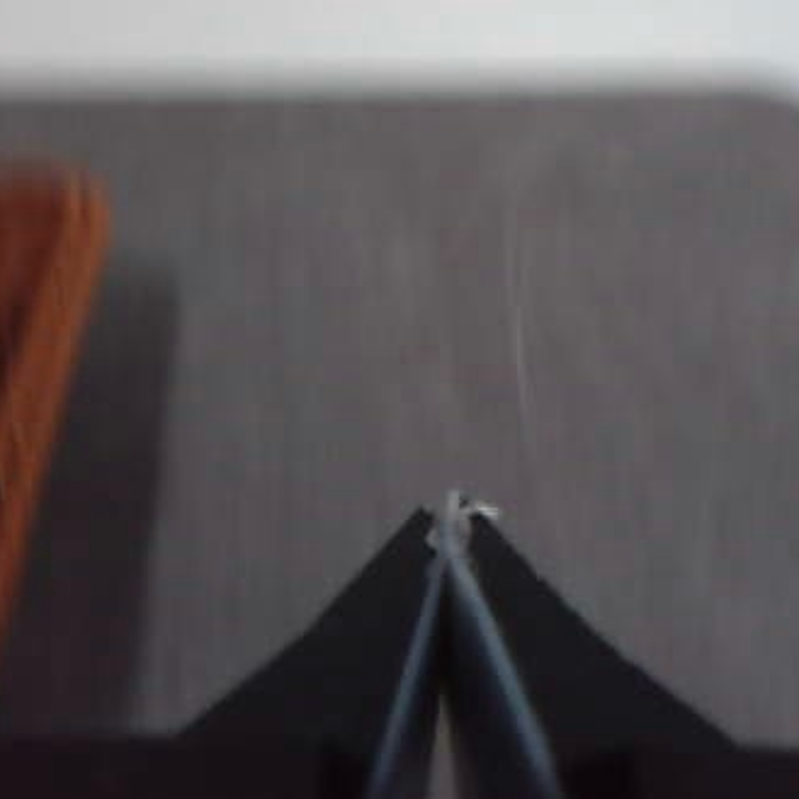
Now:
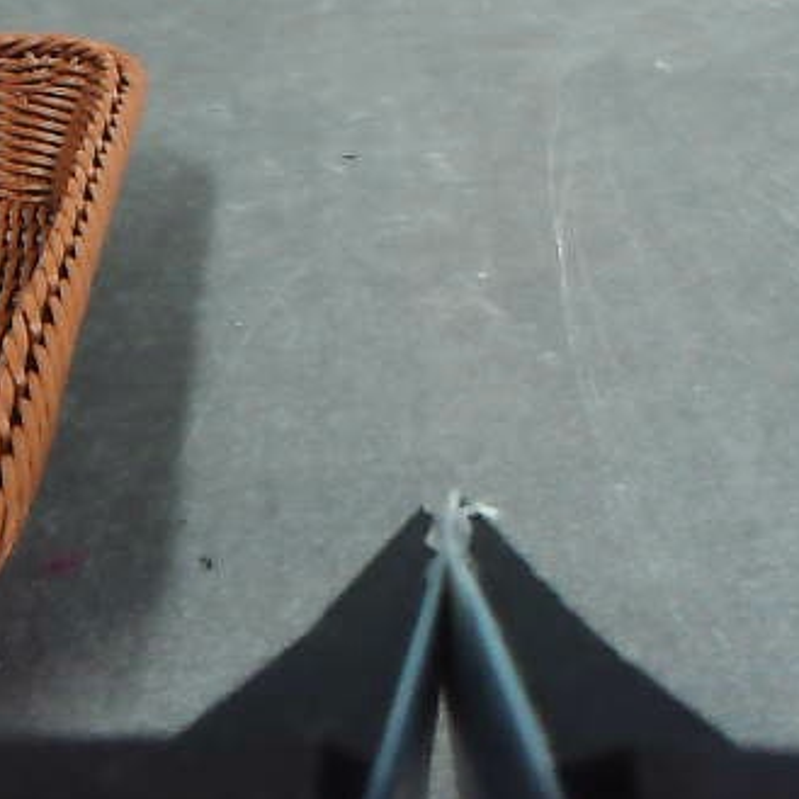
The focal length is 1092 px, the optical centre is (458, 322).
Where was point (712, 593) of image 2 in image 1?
hidden
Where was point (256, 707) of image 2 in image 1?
on the gripper
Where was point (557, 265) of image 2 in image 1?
[509, 379]
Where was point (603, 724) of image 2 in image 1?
on the gripper
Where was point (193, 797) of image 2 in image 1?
on the gripper
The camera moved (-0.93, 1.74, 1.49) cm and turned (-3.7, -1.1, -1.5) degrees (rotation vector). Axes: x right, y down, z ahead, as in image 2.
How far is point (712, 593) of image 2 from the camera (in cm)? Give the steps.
In image 1: hidden, so can't triangulate
Estimated depth: about 29.1 cm
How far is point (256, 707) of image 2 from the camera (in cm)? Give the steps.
In image 1: it moves with the camera, so can't triangulate
Estimated depth: about 8.3 cm
